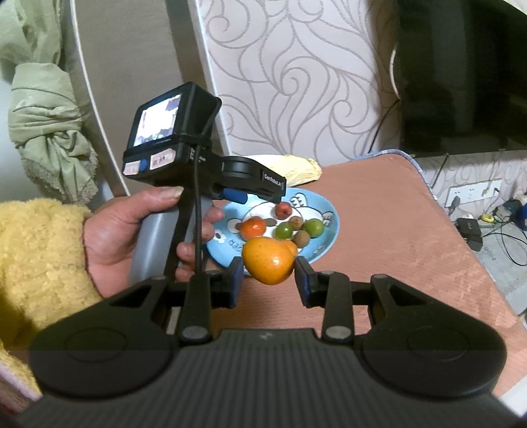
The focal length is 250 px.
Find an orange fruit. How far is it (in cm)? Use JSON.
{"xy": [268, 262], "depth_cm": 13.5}
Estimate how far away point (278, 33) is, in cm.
47.1
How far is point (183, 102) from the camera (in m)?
0.17
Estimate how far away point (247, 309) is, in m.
0.28
